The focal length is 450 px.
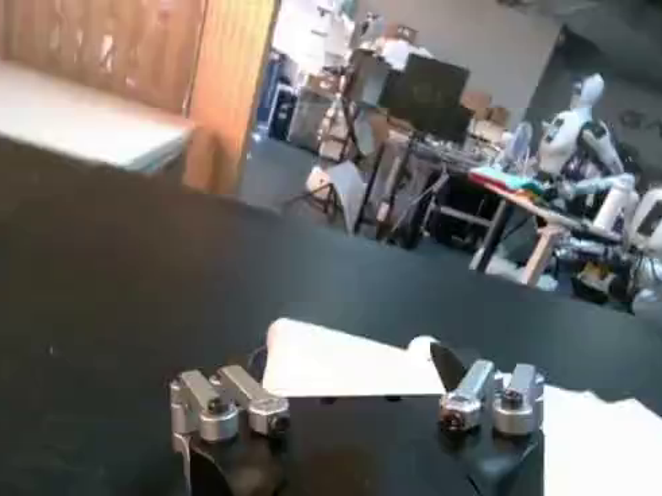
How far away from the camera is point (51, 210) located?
0.430m

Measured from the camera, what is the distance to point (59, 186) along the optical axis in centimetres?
48.6

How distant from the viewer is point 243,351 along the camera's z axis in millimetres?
316

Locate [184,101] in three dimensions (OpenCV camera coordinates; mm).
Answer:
(-437, -434, 1317)

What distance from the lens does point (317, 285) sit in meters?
0.451

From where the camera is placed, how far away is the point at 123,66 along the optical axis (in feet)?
4.190

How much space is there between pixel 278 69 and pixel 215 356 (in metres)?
6.022

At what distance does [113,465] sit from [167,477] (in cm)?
2.6

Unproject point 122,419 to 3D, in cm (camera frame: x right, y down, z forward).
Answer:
(-11.0, 9.1, 23.3)

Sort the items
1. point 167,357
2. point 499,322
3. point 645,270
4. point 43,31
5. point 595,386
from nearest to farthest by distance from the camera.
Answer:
1. point 167,357
2. point 595,386
3. point 499,322
4. point 43,31
5. point 645,270

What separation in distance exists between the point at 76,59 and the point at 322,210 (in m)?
2.591

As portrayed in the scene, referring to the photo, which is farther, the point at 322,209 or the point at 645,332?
the point at 322,209

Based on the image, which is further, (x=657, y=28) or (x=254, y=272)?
(x=657, y=28)

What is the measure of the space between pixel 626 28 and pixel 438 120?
4896 mm

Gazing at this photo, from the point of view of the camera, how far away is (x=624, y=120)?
5.601m

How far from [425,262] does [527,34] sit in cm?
617.6

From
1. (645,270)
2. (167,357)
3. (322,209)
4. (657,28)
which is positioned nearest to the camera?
(167,357)

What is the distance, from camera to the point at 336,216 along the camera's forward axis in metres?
3.708

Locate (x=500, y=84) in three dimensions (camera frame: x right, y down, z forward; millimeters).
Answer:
(2217, -2139, 5795)

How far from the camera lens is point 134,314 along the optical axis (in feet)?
1.044

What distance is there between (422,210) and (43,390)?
2.385 metres

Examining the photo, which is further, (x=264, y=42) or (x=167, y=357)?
(x=264, y=42)

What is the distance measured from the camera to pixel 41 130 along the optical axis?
66.0 cm
